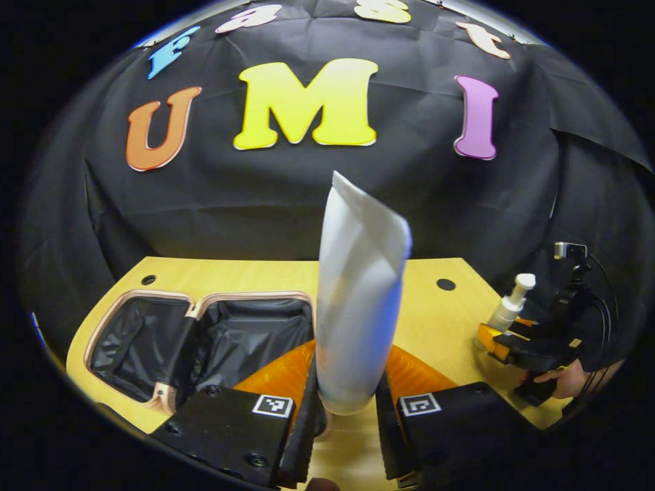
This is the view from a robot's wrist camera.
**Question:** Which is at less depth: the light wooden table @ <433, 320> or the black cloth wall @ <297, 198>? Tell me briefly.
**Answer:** That's the light wooden table.

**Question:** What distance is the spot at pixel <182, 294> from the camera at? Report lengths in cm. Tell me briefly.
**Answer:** Maybe 34.6 centimetres.

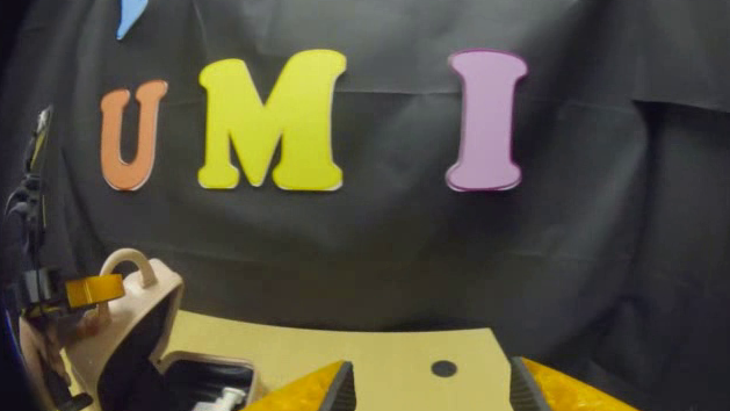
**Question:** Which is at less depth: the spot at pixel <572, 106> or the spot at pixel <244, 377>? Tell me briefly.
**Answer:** That's the spot at pixel <244, 377>.

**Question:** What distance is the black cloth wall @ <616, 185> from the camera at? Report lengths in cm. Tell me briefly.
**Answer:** Maybe 79.3 centimetres.

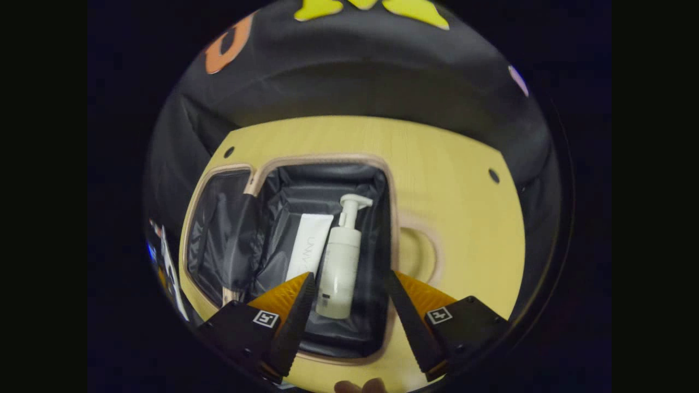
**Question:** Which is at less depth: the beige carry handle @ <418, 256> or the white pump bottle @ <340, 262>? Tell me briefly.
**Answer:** That's the white pump bottle.

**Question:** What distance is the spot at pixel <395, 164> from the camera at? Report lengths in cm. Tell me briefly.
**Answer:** Maybe 37.4 centimetres.

